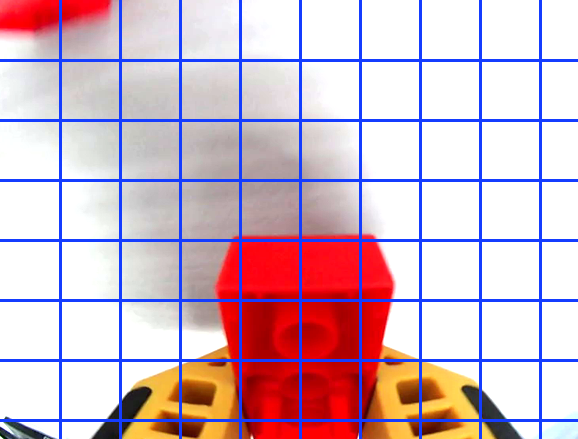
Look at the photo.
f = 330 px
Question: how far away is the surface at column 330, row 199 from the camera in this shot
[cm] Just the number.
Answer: 8.6

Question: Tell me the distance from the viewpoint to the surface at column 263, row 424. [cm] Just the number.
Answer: 6.6

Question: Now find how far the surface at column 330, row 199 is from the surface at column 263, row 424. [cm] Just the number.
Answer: 5.9

